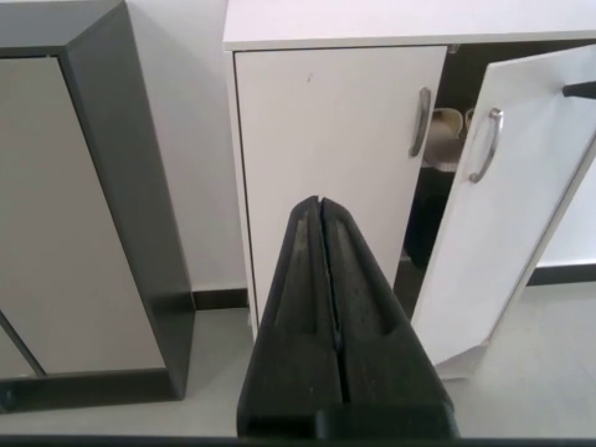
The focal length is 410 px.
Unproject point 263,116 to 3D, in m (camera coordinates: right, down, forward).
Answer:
(-0.040, -0.126, 0.475)

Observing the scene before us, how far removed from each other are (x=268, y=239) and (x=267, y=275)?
7.2cm

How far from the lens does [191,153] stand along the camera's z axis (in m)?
0.81

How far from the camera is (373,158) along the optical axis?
20.70 inches

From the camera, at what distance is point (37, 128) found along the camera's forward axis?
0.46 meters

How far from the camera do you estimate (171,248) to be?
854 mm

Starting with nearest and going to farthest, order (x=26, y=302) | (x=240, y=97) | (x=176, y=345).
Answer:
(x=240, y=97) < (x=26, y=302) < (x=176, y=345)

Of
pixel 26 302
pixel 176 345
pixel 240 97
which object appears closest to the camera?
pixel 240 97

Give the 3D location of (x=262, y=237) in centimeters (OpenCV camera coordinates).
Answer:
(-5.2, 2.1, 59.8)

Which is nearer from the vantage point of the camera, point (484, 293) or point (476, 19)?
point (476, 19)

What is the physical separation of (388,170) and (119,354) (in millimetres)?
593

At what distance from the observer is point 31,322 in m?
0.68

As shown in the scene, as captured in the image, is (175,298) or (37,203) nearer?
(37,203)

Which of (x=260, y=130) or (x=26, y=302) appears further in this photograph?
(x=26, y=302)

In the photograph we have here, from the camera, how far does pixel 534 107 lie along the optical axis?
509 millimetres

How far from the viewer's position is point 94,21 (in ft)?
1.72

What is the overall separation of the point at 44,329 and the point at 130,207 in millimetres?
288

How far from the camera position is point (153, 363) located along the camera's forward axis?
2.535 ft

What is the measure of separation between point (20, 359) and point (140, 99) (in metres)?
0.53

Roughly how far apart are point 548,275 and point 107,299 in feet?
3.75

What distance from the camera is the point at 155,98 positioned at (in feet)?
2.41

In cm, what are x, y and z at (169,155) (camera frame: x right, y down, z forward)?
(-25.9, -13.6, 81.0)

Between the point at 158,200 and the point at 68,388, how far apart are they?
469 mm
